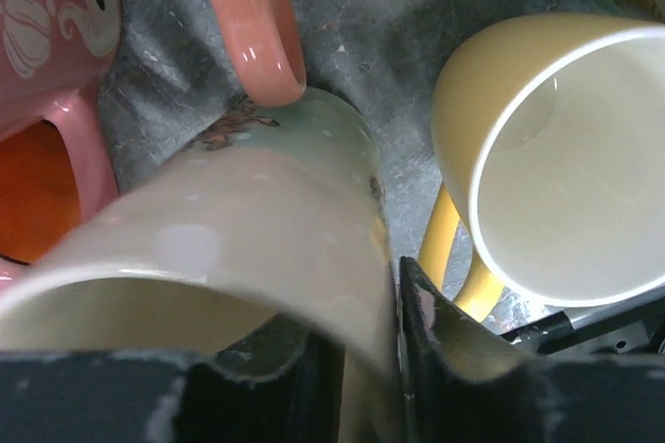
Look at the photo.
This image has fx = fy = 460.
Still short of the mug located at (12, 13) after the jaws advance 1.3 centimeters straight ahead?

Yep.

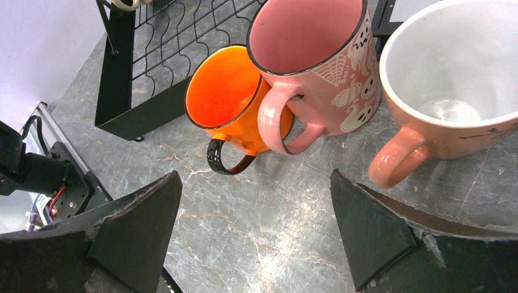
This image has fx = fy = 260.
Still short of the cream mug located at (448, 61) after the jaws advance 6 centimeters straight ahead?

Yep.

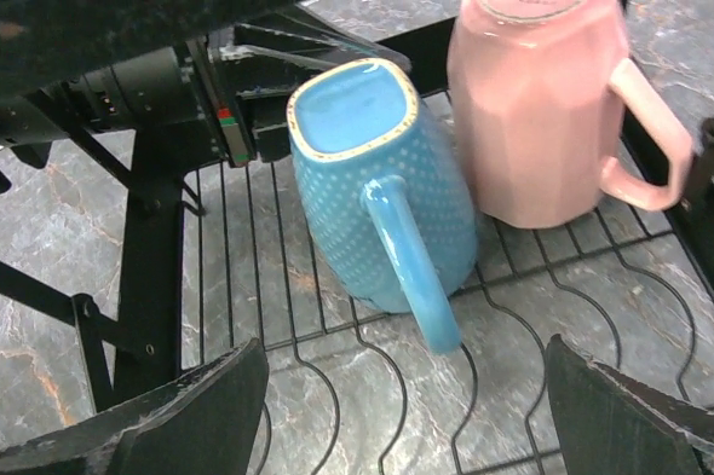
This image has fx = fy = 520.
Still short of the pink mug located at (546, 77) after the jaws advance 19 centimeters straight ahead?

Nope.

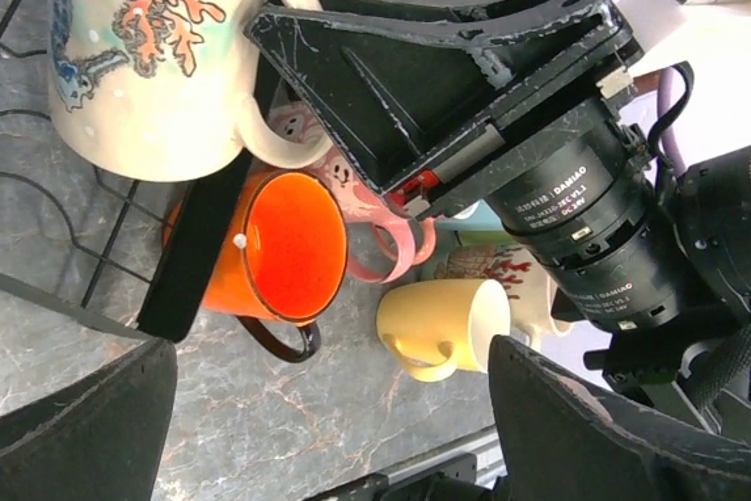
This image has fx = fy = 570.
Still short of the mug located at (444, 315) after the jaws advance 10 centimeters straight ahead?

Yep.

